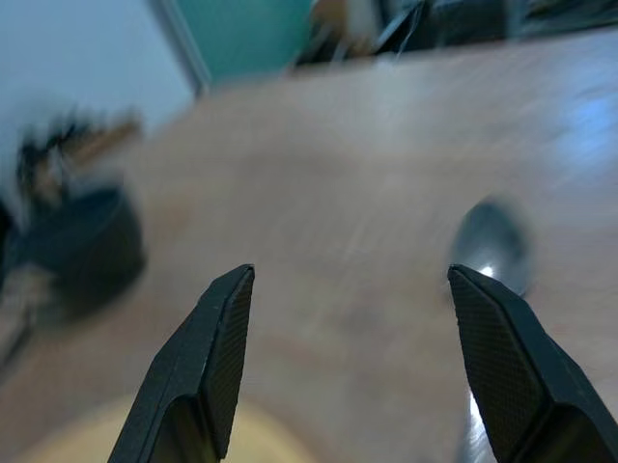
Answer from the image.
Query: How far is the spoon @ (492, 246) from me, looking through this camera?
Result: 20.3cm.
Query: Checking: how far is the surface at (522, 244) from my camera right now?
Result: 19.7cm.
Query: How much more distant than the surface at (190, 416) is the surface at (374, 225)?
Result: 18.8cm.
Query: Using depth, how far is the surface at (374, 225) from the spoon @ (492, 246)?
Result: 7.5cm.
